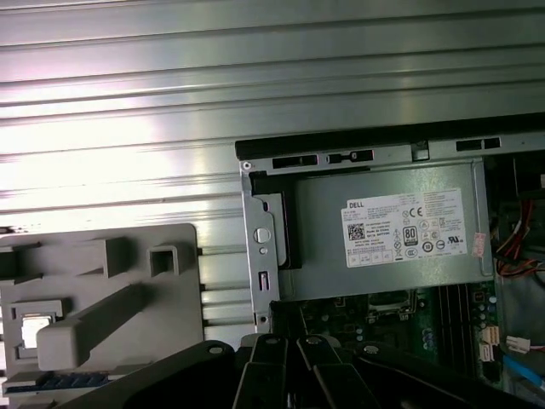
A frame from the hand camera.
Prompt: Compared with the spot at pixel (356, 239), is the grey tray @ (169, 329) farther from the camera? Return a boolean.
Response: true

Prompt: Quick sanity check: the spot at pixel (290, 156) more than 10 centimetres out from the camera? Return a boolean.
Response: true

